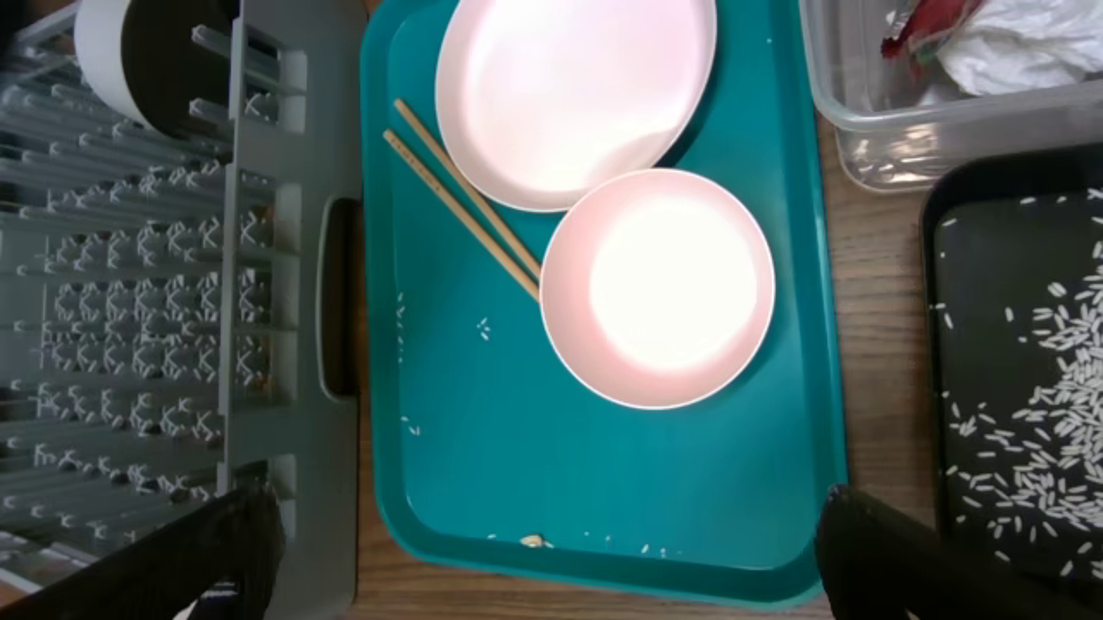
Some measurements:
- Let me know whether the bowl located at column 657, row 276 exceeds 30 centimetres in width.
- no
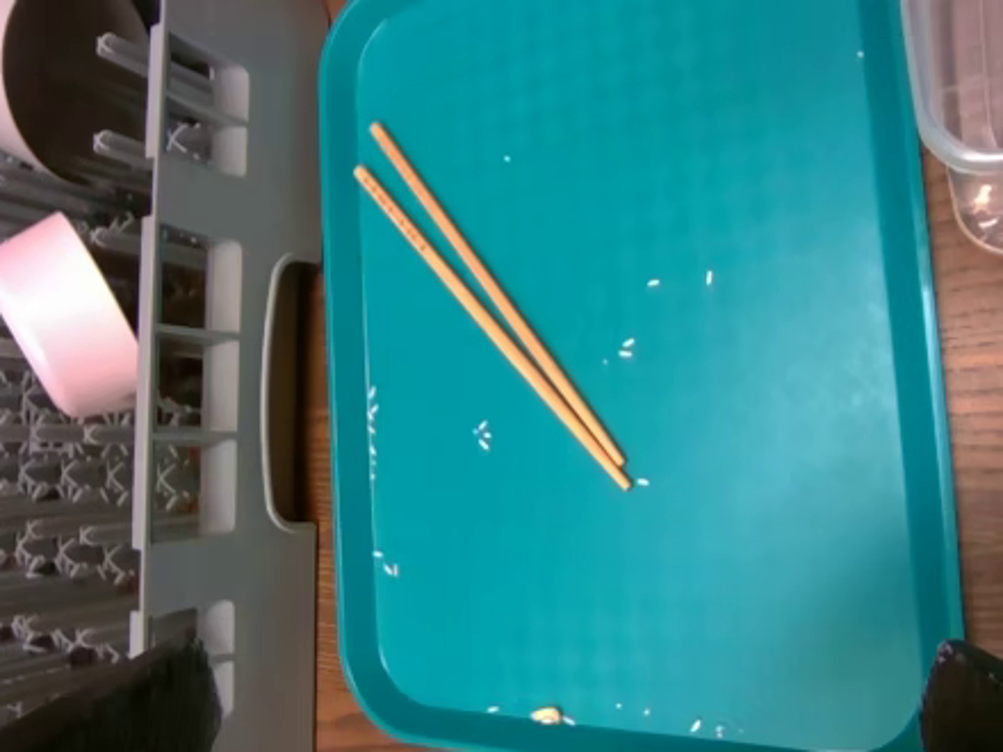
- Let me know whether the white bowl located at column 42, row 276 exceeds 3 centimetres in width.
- yes
